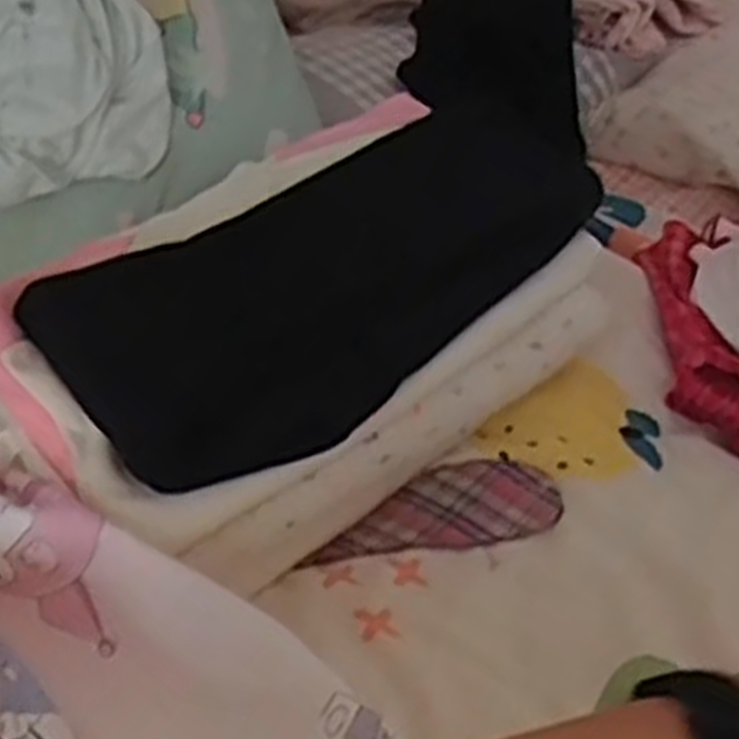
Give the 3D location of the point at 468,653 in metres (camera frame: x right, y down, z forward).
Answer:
(0.051, 0.145, 0.594)

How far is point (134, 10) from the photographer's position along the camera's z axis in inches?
28.75

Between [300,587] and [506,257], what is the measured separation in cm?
21.6

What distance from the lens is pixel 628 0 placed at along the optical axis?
0.998 meters

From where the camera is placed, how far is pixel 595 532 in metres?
0.632

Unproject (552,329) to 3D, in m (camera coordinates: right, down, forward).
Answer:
(0.107, -0.024, 0.672)

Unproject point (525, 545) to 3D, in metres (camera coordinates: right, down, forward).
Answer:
(0.084, 0.095, 0.625)

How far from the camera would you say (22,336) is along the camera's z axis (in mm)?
578

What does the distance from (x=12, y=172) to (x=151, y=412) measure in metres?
0.244

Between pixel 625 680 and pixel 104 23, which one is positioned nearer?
pixel 625 680

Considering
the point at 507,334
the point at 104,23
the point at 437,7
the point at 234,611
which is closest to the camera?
the point at 234,611

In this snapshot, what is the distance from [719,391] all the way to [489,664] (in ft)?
0.752

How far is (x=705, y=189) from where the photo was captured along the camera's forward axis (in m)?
0.953

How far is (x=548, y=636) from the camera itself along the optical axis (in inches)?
23.64

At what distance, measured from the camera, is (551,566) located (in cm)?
62.0

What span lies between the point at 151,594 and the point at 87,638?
0.039m

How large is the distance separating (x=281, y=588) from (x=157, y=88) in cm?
34.6

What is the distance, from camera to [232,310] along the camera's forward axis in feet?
1.939

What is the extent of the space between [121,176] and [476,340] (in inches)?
10.72

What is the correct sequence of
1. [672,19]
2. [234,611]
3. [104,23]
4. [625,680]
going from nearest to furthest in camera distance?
1. [234,611]
2. [625,680]
3. [104,23]
4. [672,19]

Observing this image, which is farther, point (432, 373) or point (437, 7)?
point (437, 7)

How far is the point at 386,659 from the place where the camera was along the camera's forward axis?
1.929 feet

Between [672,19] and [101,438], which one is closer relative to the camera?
[101,438]
